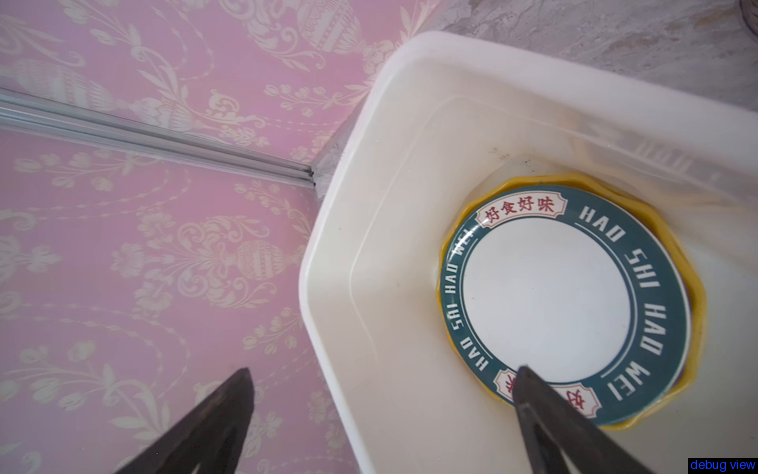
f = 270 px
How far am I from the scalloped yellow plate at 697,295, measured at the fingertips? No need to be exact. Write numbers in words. Eight inches.
